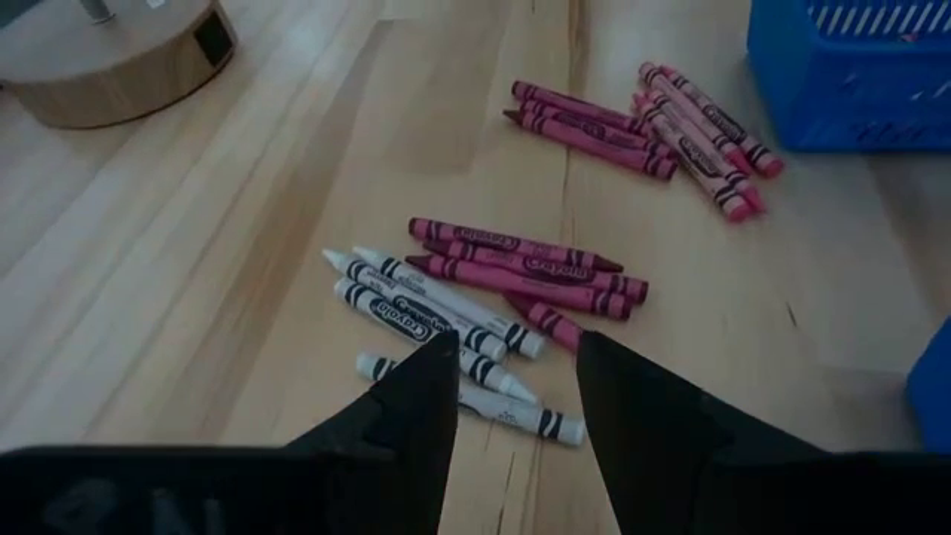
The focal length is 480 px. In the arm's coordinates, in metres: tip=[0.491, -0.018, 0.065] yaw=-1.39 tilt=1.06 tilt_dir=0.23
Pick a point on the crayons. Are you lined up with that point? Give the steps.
Crayons: pixel (516, 284)
Where the gripper would land if it went straight down: (527, 453)
Offset right in the picture ≈ 0.000 m
Offset up in the picture ≈ 0.062 m
Picture right, in the arm's axes = (cos(yaw), sin(yaw)) = (cos(-1.39), sin(-1.39)) = (0.180, -0.984)
Picture up, in the arm's axes = (-sin(yaw), cos(yaw)) = (0.984, 0.180)
Move = offset right × picture right + offset up × picture up = 0.000 × (0.180, -0.984) + 0.062 × (0.984, 0.180) = (0.061, 0.011) m
Target = tip + move = (0.491, -0.018) + (0.061, 0.011) = (0.552, -0.007) m
Distance to move = √(0.061² + 0.011²) = 0.062 m
Lined up (within 0.02 m)? 0.062 ≥ 0.02, so no
